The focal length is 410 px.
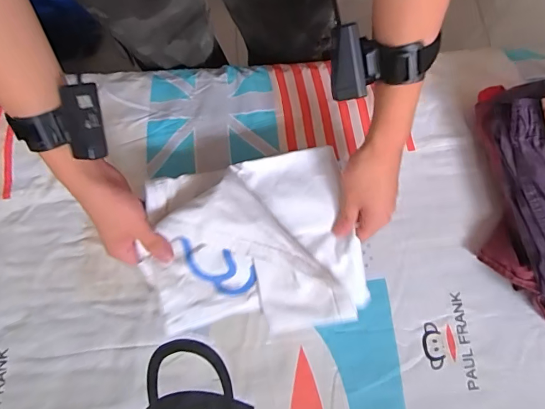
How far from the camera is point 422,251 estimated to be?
572 mm

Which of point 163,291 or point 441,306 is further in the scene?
point 441,306

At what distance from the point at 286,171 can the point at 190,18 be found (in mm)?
298

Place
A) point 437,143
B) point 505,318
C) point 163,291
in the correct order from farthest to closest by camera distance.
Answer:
point 437,143
point 505,318
point 163,291

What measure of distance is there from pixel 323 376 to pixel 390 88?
35.6 centimetres

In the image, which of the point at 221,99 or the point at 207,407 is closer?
the point at 207,407

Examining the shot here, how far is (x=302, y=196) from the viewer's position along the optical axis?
0.521 meters

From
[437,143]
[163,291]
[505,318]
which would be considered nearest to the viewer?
[163,291]

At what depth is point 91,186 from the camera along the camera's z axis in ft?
1.399

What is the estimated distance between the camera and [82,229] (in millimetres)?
573

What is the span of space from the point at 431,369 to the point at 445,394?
0.031 m

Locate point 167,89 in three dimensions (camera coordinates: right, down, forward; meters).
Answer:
(-0.173, -0.190, 0.668)

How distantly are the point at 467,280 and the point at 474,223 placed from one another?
0.081m

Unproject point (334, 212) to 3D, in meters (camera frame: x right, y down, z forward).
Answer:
(0.077, 0.009, 0.518)

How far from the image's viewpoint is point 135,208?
18.08 inches

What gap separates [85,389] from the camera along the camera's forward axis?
518mm

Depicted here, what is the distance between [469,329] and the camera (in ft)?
1.791

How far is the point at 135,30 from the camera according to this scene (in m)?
0.590

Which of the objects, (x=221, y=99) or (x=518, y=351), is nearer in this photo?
(x=518, y=351)

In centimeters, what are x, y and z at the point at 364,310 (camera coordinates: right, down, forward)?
(12.0, 13.7, 54.9)

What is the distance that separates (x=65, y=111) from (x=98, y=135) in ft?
0.118

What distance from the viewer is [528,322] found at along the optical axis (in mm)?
552

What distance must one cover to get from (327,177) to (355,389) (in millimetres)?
265
